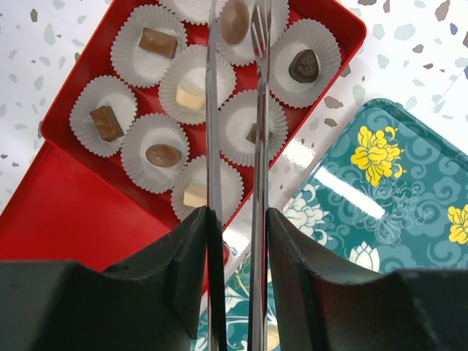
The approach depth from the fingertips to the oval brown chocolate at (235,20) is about 21 cm.
